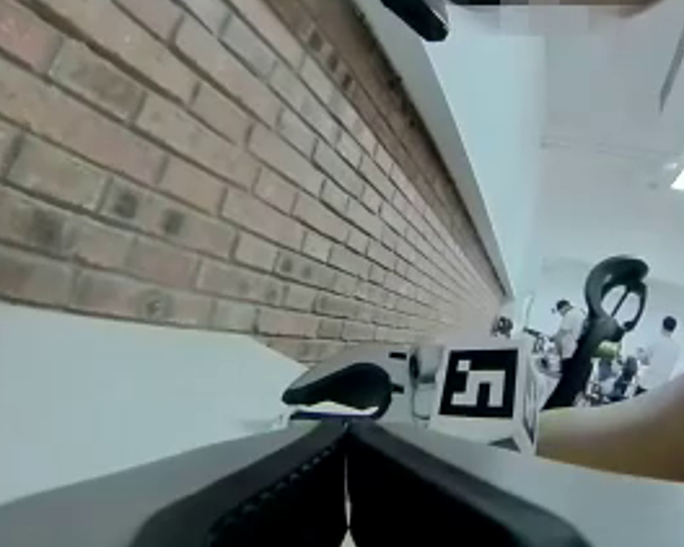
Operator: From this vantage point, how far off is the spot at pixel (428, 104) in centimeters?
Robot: Approximately 97.2 cm.
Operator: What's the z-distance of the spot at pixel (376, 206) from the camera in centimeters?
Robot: Roughly 105.4 cm from the viewpoint.
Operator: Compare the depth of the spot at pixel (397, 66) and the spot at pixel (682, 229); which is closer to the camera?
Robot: The spot at pixel (397, 66), it seems.
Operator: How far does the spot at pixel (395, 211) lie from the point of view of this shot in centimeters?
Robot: 116.9 cm or so.
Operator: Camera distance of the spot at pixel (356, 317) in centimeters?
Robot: 112.7 cm from the camera.
